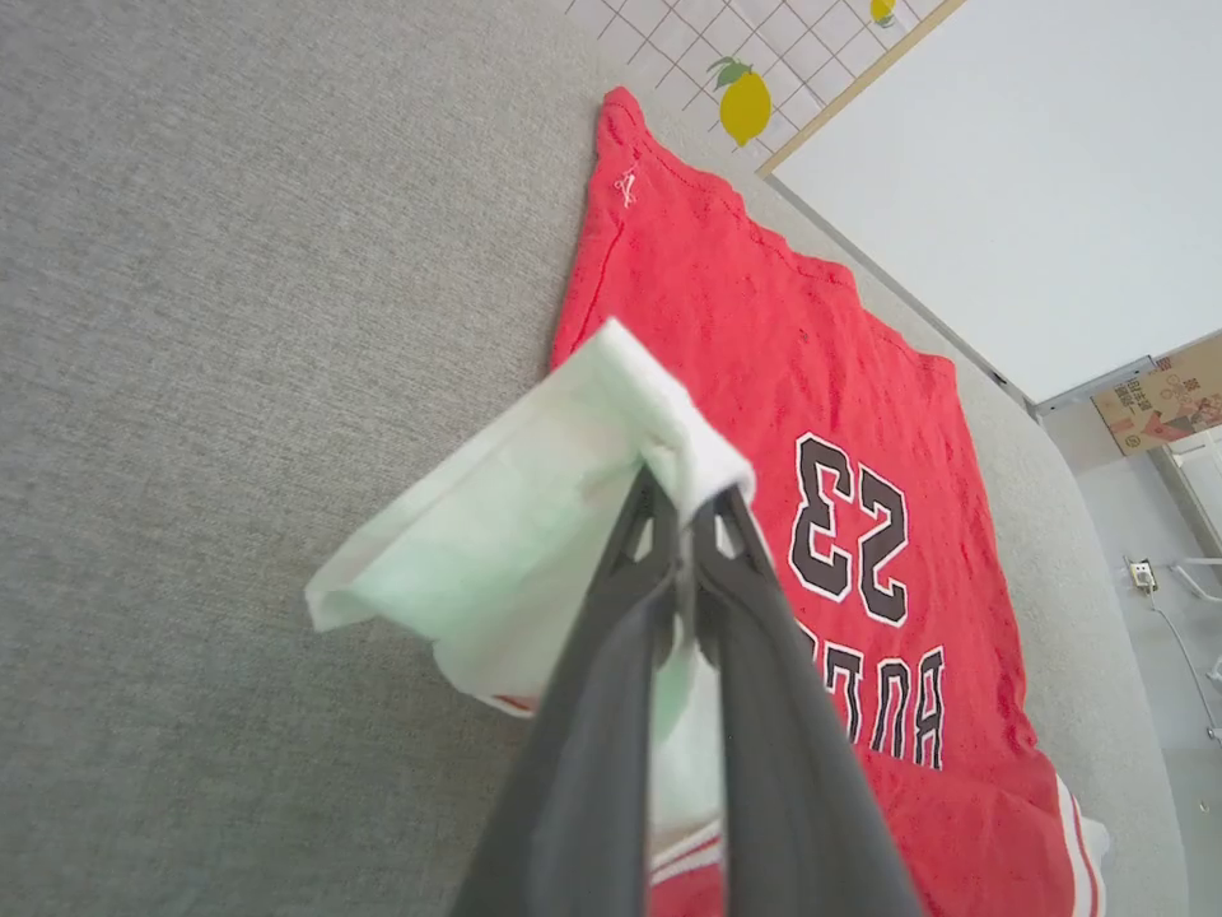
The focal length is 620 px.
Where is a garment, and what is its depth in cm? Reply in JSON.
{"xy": [829, 403], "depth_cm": 32.6}
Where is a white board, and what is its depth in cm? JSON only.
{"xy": [1100, 167], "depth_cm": 109.1}
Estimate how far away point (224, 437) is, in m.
0.149
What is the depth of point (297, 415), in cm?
16.1
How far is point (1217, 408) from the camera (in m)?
2.257
